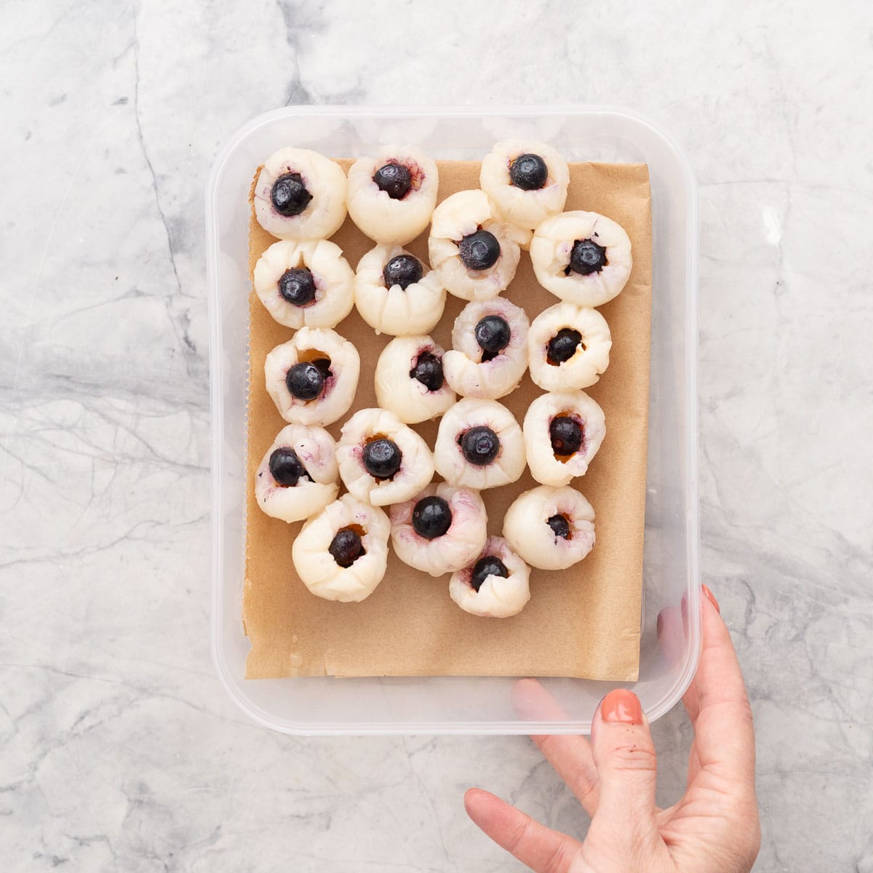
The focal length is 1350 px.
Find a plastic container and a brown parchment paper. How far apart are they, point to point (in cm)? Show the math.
Plastic container: at (664, 420), depth ≈ 44.9 cm
Brown parchment paper: at (422, 601), depth ≈ 44.3 cm
Gap in the image plane ≈ 10.0 cm
Depth gap = 44.9 - 44.3 = 0.6 cm
Total distance = √(gap in the image plane² + depth gap²) = √(10.0² + 0.6²) = 10.0 cm
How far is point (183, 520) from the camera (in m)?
0.459
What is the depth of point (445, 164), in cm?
44.5
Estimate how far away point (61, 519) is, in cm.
46.1
